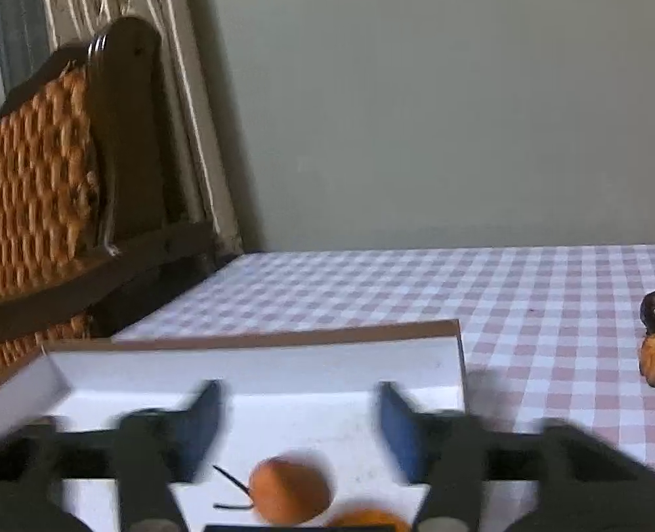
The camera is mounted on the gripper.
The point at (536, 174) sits 50.8 cm from the camera.
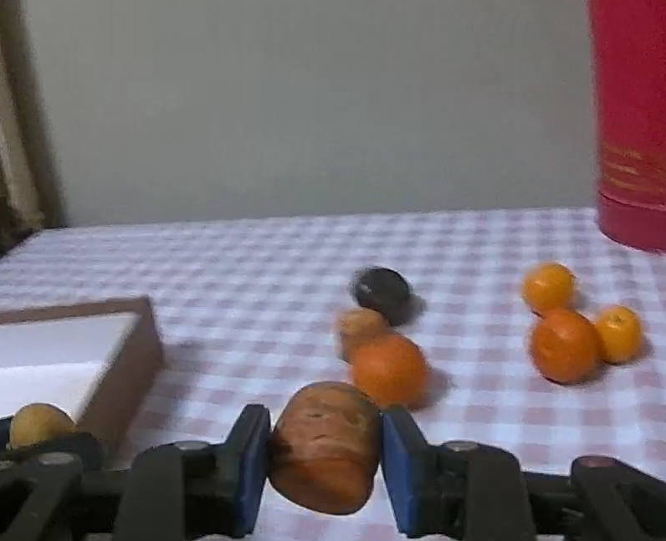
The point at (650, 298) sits 37.1 cm from the camera.
